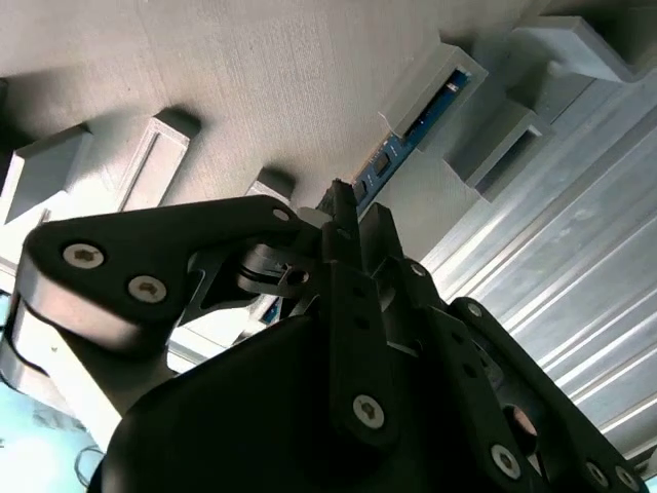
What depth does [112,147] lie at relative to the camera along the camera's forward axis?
17.7cm

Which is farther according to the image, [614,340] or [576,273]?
[614,340]

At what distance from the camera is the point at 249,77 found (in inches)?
6.37

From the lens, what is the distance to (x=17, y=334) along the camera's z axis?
7.8 centimetres

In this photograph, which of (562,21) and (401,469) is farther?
(562,21)

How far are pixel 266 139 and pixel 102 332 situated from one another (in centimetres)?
12.1

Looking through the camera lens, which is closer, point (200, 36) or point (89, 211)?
point (200, 36)

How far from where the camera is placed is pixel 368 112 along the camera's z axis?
0.552 feet

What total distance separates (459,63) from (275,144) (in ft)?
0.261

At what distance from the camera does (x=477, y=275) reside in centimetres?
21.2

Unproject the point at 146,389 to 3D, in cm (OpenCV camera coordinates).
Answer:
(-3.1, 2.5, 7.0)

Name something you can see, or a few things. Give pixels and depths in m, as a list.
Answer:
- grey fixture plate (256, 72): 0.161 m

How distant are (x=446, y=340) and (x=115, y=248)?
73 mm

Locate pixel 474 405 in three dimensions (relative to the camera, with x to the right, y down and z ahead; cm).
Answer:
(2.8, 3.1, 7.6)

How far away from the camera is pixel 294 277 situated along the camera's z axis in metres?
0.115

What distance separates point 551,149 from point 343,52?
10.0cm

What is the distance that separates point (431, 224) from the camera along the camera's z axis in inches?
7.62

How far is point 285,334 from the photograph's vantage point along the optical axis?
0.083 metres
